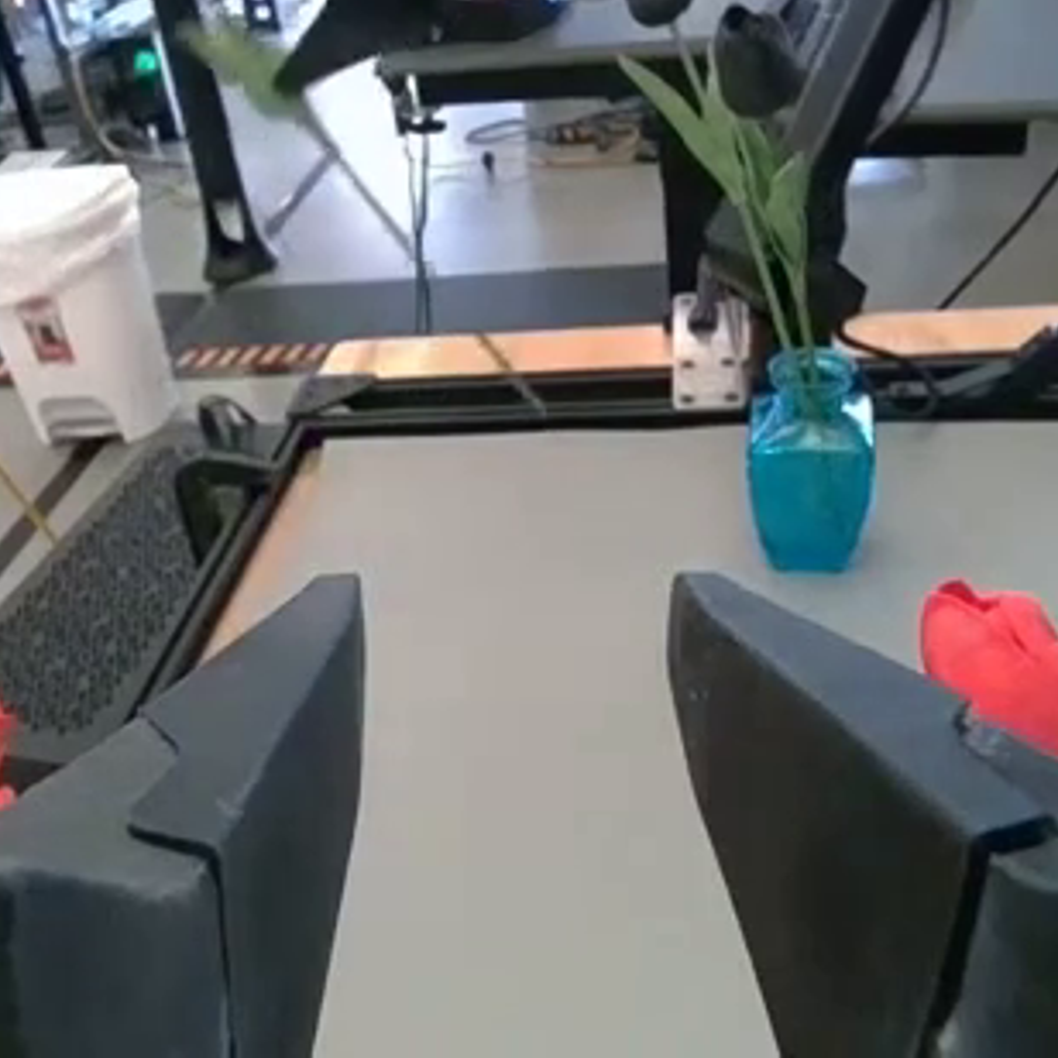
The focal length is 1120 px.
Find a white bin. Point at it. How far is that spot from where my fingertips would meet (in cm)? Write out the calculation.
Where the fingertips would meet: pixel (520, 645), depth ~ 11.0 cm
White bin: pixel (39, 228), depth ~ 232.1 cm
Forward = object depth - fingertip depth = 232.1 - 11.0 = 221.1 cm
Right of the fingertips ~ -80.1 cm
Down from the fingertips ~ -48.4 cm
Total distance = sqrt(forward**2 + right**2 + down**2) = sqrt(221.1**2 + (-80.1)**2 + (-48.4)**2) = 240.1 cm
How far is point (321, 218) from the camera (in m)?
3.73
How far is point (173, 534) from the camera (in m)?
1.28
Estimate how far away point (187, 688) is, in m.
0.08
